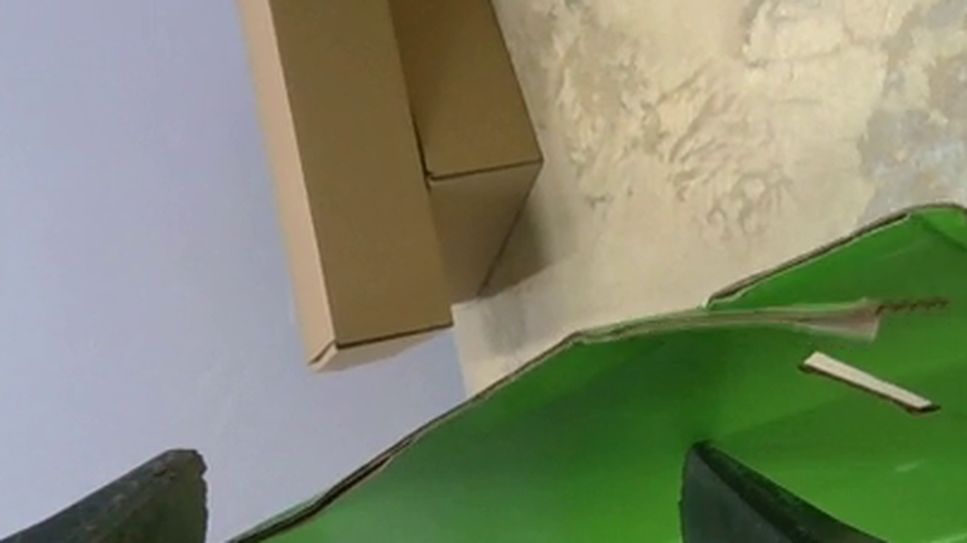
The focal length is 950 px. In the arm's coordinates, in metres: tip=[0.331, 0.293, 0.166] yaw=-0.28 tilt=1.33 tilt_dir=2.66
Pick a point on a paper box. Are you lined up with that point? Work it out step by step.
Paper box: at (884, 376)
Spot straight below the gripper: (511, 456)
Gap right in the picture ~ 0.015 m
Gap up in the picture ~ 0.018 m
Picture right, in the arm's axes = (cos(yaw), sin(yaw)) = (cos(-0.28), sin(-0.28)) = (0.961, -0.276)
Picture up, in the arm's axes = (-sin(yaw), cos(yaw)) = (0.276, 0.961)
Move = gap right * picture right + gap up * picture up = 0.015 * (0.961, -0.276) + 0.018 * (0.276, 0.961) = (0.019, 0.013) m
Target = tip + move = (0.331, 0.293) + (0.019, 0.013) = (0.350, 0.306) m
Distance to move = sqrt(0.019**2 + 0.013**2) = 0.023 m
Lined up (within 0.02 m)? 0.023 >= 0.02, so no
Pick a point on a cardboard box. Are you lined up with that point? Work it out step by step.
Cardboard box: at (405, 156)
Spot straight below the gripper: (511, 456)
Gap right in the picture ~ -0.319 m
Gap up in the picture ~ -0.110 m (as if seen from straight overhead; perspective puts the point's pixel above the landing spot)
Picture right, in the arm's axes = (cos(yaw), sin(yaw)) = (cos(-0.28), sin(-0.28)) = (0.961, -0.276)
Picture up, in the arm's axes = (-sin(yaw), cos(yaw)) = (0.276, 0.961)
Move = gap right * picture right + gap up * picture up = -0.319 * (0.961, -0.276) + (-0.110) * (0.276, 0.961) = (-0.337, -0.018) m
Target = tip + move = (0.331, 0.293) + (-0.337, -0.018) = (-0.006, 0.275) m
Distance to move = sqrt((-0.337)**2 + (-0.018)**2) = 0.337 m
Lined up (within 0.02 m)? 0.337 >= 0.02, so no
